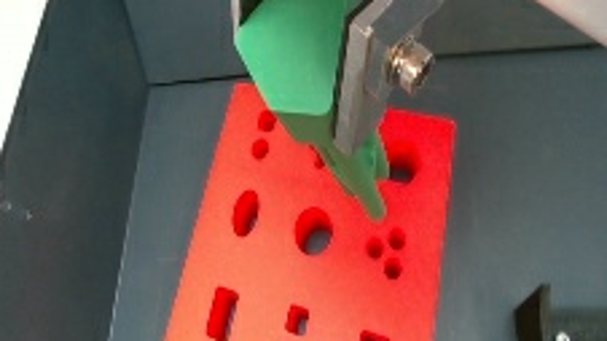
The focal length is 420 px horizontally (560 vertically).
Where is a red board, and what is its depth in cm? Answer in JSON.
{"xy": [269, 208], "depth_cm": 41.0}
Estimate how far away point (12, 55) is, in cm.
50.7
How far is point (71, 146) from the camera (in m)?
0.444
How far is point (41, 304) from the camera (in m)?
0.399
